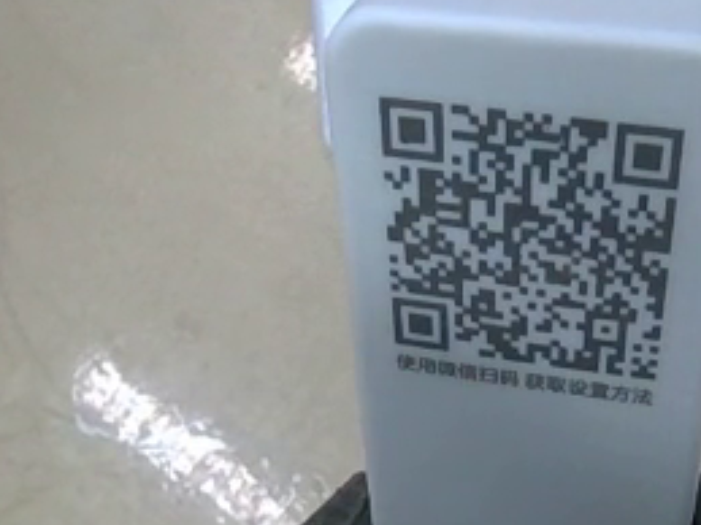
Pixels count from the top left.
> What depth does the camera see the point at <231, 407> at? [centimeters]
Roughly 30.4 centimeters.
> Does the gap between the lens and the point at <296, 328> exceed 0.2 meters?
yes
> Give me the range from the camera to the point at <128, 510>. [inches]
About 12.1 inches.
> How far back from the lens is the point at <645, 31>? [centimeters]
8.1 centimeters from the camera.
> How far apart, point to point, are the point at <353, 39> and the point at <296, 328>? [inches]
Around 8.6 inches, point to point.
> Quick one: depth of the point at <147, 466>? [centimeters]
About 30.8 centimeters.
